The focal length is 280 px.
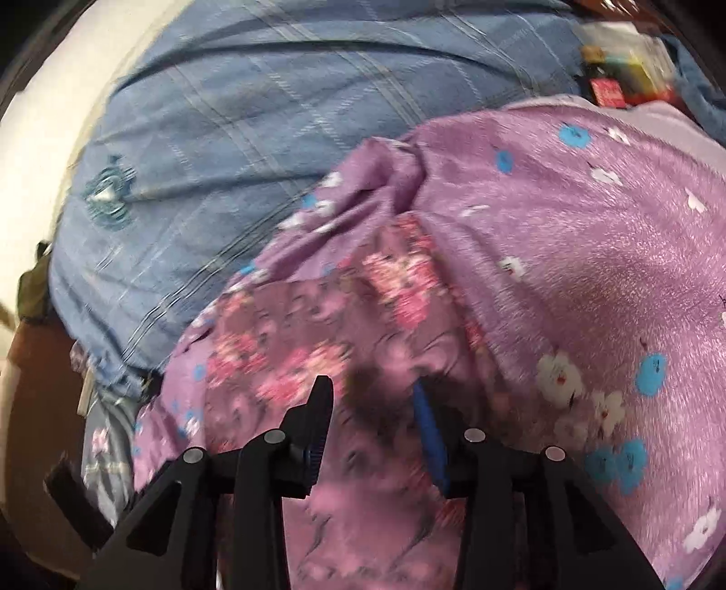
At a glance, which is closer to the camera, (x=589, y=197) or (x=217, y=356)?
(x=589, y=197)

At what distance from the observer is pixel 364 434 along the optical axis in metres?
0.126

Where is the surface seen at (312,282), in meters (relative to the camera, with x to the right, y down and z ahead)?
(-0.042, -0.021, 0.212)

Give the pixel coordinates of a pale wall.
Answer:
[46,114]

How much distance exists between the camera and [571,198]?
0.134 m

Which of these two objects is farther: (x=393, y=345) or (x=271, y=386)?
(x=271, y=386)

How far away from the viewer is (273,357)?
7.45 inches

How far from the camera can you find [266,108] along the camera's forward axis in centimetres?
24.4

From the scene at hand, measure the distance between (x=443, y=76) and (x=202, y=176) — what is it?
1.047ft

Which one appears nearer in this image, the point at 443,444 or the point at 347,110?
the point at 443,444

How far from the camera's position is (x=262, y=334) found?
216 millimetres

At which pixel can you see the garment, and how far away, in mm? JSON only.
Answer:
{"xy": [318, 345], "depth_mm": 170}

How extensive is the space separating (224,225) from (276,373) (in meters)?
0.252

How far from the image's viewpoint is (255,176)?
291mm

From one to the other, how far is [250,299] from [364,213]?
0.135m

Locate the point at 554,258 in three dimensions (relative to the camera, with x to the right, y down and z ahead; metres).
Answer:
(0.110, -0.030, 0.135)

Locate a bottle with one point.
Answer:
(622, 77)

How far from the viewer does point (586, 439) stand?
8.3 cm

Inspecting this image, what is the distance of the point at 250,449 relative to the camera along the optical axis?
70mm

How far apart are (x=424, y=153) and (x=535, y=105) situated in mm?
126
